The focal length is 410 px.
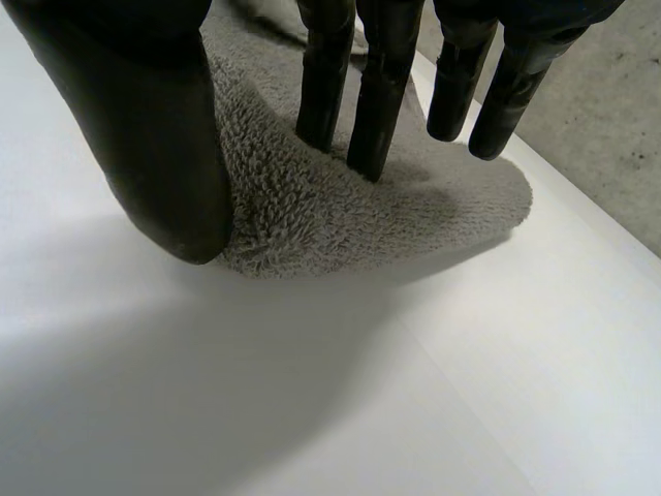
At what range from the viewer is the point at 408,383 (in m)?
0.232

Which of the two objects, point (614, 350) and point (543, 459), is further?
point (614, 350)

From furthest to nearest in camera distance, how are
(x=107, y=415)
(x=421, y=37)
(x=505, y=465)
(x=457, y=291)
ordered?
(x=421, y=37) > (x=457, y=291) > (x=505, y=465) > (x=107, y=415)

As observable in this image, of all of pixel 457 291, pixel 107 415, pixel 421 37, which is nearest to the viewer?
pixel 107 415

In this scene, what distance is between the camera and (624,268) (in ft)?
1.494

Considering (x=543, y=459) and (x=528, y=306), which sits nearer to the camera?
(x=543, y=459)

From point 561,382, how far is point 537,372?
0.071 feet

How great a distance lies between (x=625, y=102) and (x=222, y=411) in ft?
2.030

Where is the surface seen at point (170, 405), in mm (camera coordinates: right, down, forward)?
(-69, 71, 178)

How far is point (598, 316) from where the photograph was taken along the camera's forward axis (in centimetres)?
36.3

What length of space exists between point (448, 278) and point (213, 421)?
0.201m

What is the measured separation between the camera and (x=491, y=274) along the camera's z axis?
336 mm

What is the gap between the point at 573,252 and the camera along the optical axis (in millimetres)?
423

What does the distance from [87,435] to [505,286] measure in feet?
0.981

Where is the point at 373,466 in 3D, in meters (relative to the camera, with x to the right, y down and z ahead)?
(0.022, 0.107, 0.195)

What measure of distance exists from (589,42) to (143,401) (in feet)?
2.186

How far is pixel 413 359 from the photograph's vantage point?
0.246 meters

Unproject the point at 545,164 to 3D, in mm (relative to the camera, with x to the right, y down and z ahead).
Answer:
(316, -115, 583)

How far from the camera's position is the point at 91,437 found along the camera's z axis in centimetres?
16.0

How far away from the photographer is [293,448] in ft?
0.614

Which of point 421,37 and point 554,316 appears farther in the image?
point 421,37

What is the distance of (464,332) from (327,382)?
115 mm

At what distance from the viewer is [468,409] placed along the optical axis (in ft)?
0.780
